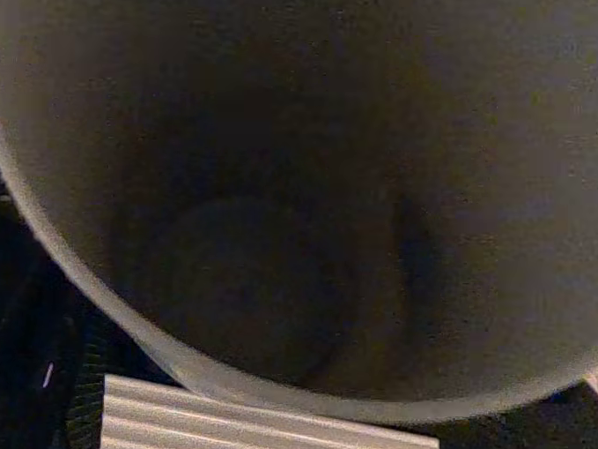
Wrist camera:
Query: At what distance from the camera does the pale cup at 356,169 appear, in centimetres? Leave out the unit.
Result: 10.9
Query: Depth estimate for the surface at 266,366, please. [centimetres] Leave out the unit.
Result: 12.1
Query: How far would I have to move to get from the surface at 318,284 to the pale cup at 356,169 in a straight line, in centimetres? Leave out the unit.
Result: 3.2
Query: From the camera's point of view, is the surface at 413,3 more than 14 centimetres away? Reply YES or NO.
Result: NO.
